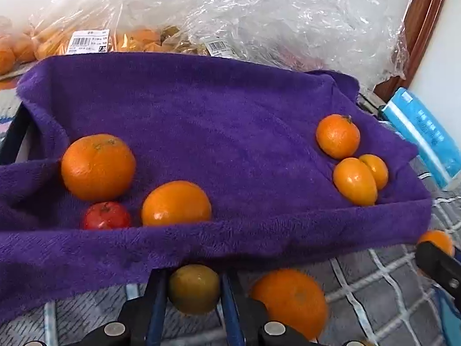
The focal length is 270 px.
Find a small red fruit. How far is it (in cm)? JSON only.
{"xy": [103, 215], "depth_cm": 12.0}
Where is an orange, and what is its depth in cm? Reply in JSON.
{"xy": [98, 167], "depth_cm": 13.0}
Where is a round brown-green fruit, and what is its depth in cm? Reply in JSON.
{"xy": [193, 285], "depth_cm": 10.7}
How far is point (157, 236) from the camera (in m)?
0.107
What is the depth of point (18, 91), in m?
0.158
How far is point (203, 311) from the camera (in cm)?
11.1
